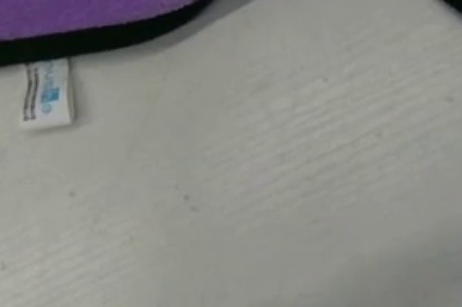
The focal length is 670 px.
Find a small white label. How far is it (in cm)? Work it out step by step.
Pixel: (48, 99)
Edge pixels: (46, 62), (46, 128)
Size in the image = 128 - 62 = 66 px
Actual size ≈ 2.5 cm
Distance = focal length · actual size / size in the image = 670 · 2.5 / 66 = 25.4 cm
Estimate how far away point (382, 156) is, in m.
0.24
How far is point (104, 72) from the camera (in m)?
0.25
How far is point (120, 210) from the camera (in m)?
0.25
